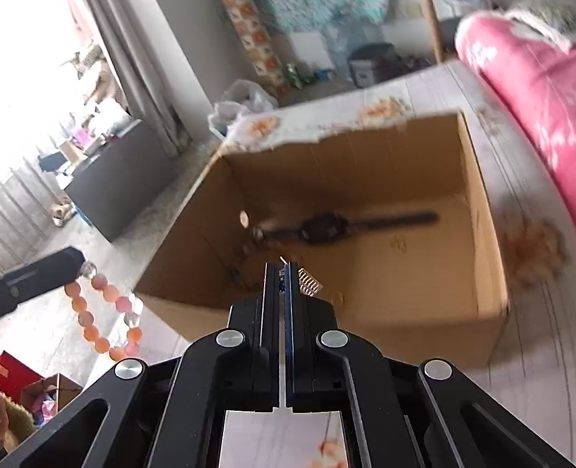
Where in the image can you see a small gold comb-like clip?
[310,282]

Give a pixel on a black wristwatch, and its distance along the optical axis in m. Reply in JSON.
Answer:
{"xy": [326, 228], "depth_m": 0.393}

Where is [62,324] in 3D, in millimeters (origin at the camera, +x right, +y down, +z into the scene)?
(-1090, 478, 1291)

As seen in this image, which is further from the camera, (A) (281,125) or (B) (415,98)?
(A) (281,125)

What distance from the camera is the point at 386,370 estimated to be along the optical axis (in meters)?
0.068

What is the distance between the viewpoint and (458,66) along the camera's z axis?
561 millimetres

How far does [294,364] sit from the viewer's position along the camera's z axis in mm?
78

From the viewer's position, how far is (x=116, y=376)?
0.064 m

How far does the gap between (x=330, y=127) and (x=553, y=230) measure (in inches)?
17.74

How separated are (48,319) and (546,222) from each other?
1.945m

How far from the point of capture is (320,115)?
65.4 centimetres

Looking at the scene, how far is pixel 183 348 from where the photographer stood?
14.38 inches

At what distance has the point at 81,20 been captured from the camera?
1732 millimetres

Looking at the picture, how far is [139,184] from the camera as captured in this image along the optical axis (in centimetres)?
165.4

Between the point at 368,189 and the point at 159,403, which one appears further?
the point at 368,189

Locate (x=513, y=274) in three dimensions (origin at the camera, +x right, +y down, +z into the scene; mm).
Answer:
(214, 45, 259)

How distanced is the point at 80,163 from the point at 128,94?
0.560 metres

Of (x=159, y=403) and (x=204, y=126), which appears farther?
(x=204, y=126)

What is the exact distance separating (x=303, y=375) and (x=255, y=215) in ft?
1.290
